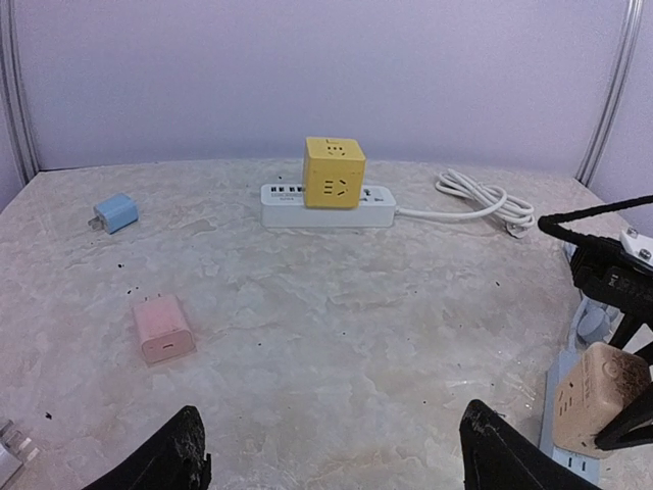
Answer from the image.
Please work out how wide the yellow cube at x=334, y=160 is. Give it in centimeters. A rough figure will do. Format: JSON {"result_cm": 6}
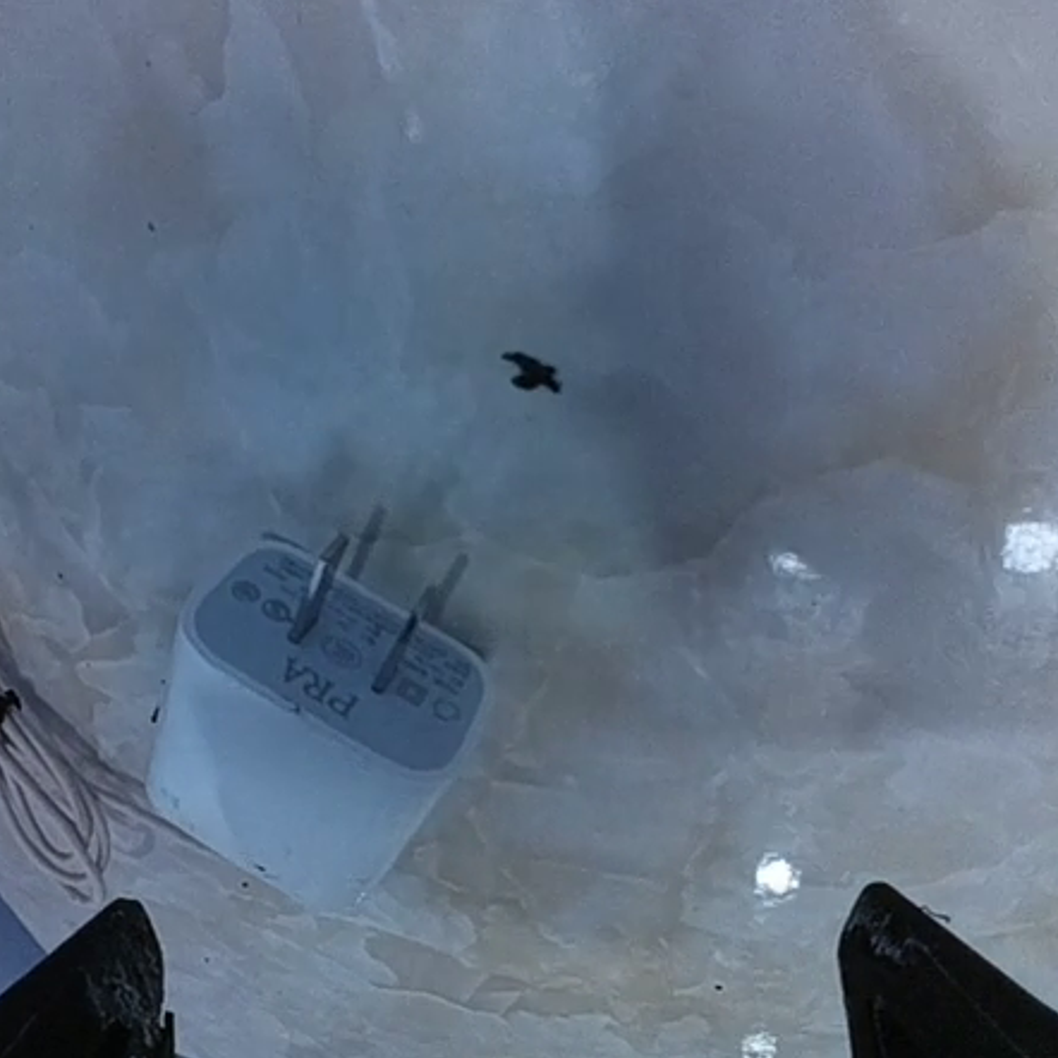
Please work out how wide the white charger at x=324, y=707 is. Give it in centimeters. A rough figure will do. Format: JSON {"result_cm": 4}
